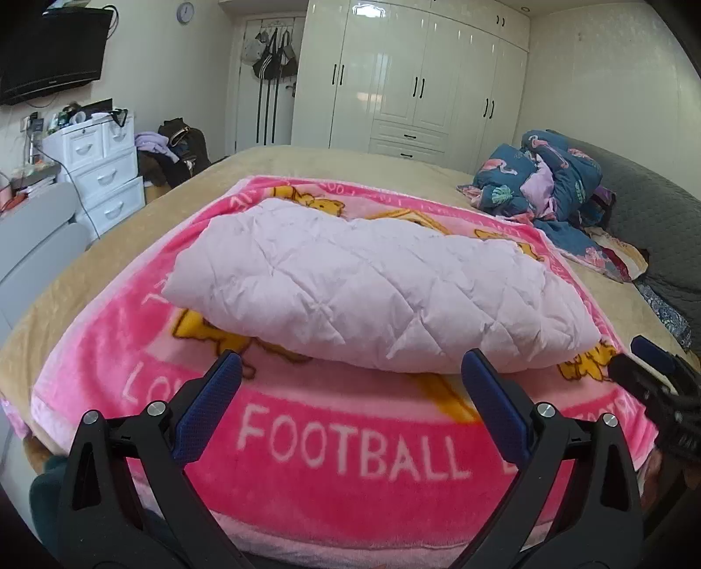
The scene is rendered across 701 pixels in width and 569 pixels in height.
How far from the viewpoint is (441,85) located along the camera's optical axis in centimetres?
207.7

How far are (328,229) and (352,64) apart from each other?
2586 millimetres

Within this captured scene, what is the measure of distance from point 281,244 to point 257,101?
3.34 metres

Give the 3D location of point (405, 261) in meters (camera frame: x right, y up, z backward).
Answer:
(0.064, 0.021, -0.308)

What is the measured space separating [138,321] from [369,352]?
0.31 m

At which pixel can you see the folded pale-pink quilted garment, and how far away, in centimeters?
[373,289], 26.9 centimeters

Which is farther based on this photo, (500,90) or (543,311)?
(500,90)

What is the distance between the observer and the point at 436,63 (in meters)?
1.94

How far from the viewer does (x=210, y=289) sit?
23.6cm

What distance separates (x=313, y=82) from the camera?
210.0 cm

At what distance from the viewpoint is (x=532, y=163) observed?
1017 millimetres

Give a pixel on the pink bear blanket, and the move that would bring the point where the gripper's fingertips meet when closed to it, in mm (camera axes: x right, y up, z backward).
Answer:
(351, 447), offset (1, -125, -91)

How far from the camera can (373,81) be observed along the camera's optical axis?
210.1cm

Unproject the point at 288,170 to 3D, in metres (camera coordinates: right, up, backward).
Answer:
(-0.256, 0.450, -1.037)

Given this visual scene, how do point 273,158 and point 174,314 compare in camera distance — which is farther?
point 273,158

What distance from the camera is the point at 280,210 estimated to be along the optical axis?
420 millimetres

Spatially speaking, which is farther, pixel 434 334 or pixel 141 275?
pixel 141 275

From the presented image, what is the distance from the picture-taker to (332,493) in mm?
180

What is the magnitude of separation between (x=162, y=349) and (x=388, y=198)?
0.75 metres
